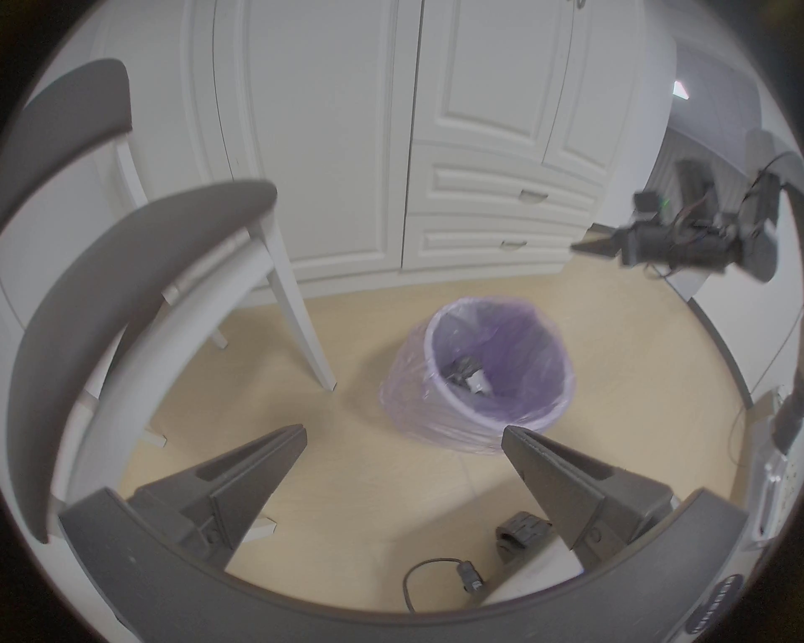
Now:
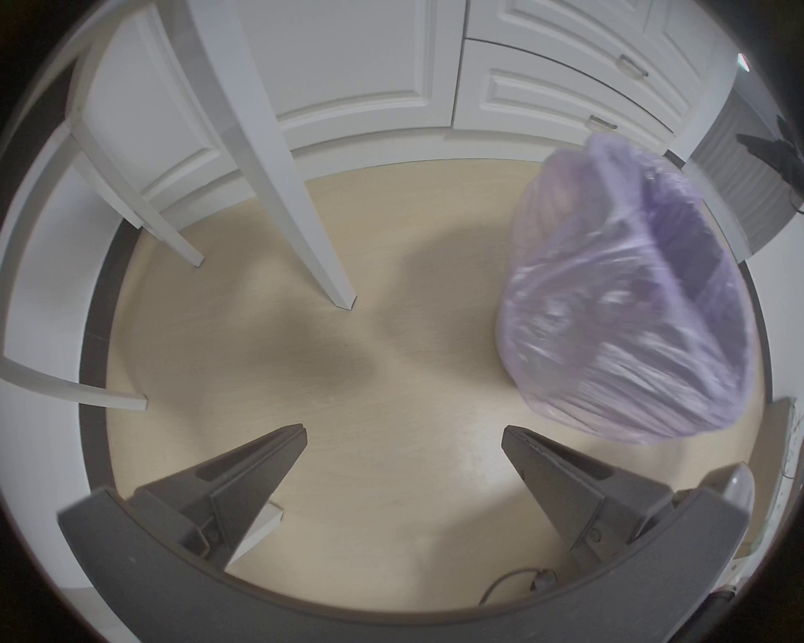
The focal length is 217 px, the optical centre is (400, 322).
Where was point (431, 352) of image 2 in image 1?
[380, 418]
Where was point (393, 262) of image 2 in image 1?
[359, 362]
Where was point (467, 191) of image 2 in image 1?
[411, 310]
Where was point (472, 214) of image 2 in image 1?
[413, 328]
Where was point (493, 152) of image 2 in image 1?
[432, 278]
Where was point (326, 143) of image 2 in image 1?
[320, 277]
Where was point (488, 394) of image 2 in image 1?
[417, 443]
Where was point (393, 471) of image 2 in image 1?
[355, 492]
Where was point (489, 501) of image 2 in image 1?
[422, 517]
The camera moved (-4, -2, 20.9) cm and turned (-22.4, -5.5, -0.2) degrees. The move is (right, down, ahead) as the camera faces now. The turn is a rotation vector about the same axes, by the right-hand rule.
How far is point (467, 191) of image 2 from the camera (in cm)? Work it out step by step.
Match in image 1: (411, 310)
Lens distortion: too large to triangulate
Estimated depth ≈ 38.9 cm
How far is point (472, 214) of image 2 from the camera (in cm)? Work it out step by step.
Match in image 1: (413, 328)
Lens distortion: too large to triangulate
Estimated depth ≈ 36.8 cm
